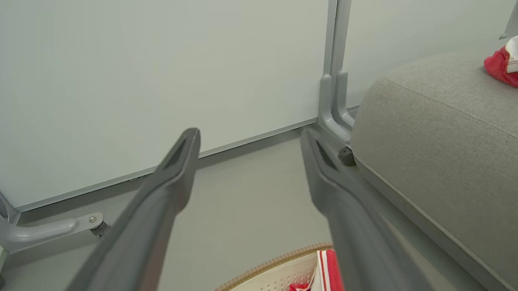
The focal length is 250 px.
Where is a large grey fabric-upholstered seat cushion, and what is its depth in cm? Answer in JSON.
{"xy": [461, 142], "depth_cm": 40.5}
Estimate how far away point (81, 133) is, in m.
0.612
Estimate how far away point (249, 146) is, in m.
0.903
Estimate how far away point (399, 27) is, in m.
0.834
